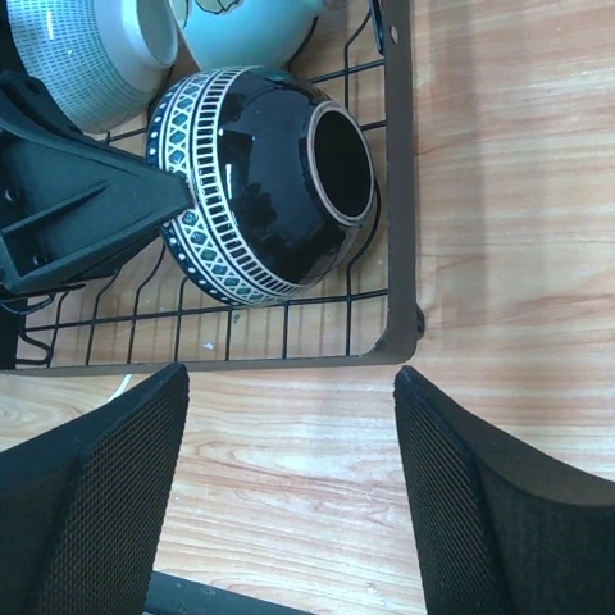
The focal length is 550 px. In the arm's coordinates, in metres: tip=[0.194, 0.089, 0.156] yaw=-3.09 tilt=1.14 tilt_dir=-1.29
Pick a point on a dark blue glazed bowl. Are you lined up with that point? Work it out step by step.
Dark blue glazed bowl: pixel (265, 146)
Where the gripper would land, going straight down: (425, 400)
Gap right in the picture ≈ -0.030 m
Gap up in the picture ≈ 0.093 m
Picture right, in the arm's axes = (cos(yaw), sin(yaw)) = (cos(-3.09), sin(-3.09)) = (-0.999, -0.052)
Picture up, in the arm's axes = (-sin(yaw), cos(yaw)) = (0.052, -0.999)
Move = gap right × picture right + gap up × picture up = -0.030 × (-0.999, -0.052) + 0.093 × (0.052, -0.999) = (0.035, -0.091) m
Target = tip + move = (0.194, 0.089) + (0.035, -0.091) = (0.229, -0.002) m
Distance to move = √(0.035² + (-0.091)²) = 0.097 m
Lined up (within 0.02 m)? 0.097 ≥ 0.02, so no
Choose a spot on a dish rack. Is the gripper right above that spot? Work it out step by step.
Dish rack: pixel (133, 323)
Where the gripper would land, going straight down: (425, 400)
Gap right in the picture ≈ -0.194 m
Gap up in the picture ≈ 0.054 m
Picture right, in the arm's axes = (cos(yaw), sin(yaw)) = (cos(-3.09), sin(-3.09)) = (-0.999, -0.052)
Picture up, in the arm's axes = (-sin(yaw), cos(yaw)) = (0.052, -0.999)
Move = gap right × picture right + gap up × picture up = -0.194 × (-0.999, -0.052) + 0.054 × (0.052, -0.999) = (0.197, -0.044) m
Target = tip + move = (0.194, 0.089) + (0.197, -0.044) = (0.391, 0.045) m
Distance to move = √(0.197² + (-0.044)²) = 0.202 m
Lined up (within 0.02 m)? 0.202 ≥ 0.02, so no
